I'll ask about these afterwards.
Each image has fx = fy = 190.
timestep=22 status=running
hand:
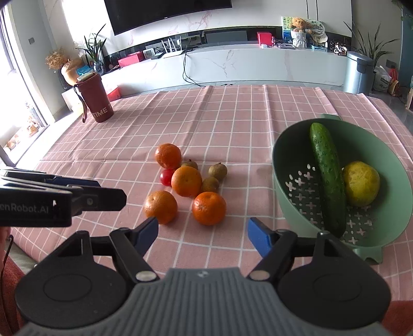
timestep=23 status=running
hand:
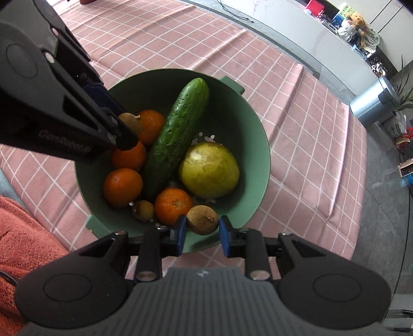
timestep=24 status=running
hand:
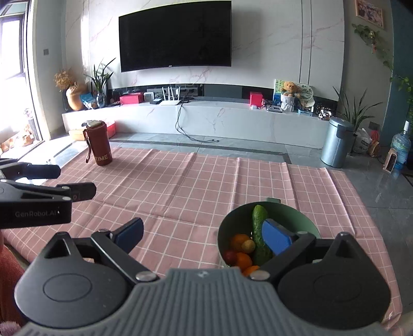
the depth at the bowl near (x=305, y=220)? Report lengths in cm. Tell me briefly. 34.4 centimeters or so.
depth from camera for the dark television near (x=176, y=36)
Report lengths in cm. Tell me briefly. It's roughly 152.7 centimeters from the lens.
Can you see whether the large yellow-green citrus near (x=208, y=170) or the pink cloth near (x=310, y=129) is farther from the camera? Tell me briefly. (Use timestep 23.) That's the pink cloth.
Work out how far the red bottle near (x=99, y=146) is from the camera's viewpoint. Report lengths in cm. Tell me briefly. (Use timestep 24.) 63.6 centimeters, roughly.
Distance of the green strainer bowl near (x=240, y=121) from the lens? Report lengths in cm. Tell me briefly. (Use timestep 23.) I'd say 22.0 centimeters.
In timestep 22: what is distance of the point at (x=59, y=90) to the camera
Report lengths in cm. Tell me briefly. It's roughly 198.6 centimeters from the lens.
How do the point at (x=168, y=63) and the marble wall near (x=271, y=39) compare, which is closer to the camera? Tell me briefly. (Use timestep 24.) The marble wall near (x=271, y=39) is closer.
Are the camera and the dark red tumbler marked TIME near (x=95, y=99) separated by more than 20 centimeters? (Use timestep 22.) yep
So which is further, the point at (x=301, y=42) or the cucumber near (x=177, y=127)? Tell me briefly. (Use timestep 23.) I'd go with the point at (x=301, y=42).
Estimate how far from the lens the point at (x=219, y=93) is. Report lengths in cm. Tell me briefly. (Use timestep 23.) Depth: 21.6 centimeters.
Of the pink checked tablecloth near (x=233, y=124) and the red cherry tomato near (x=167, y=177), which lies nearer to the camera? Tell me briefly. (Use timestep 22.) The red cherry tomato is the nearer one.
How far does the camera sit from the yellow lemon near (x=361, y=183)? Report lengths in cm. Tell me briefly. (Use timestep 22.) I'd estimate 18.3 centimeters.
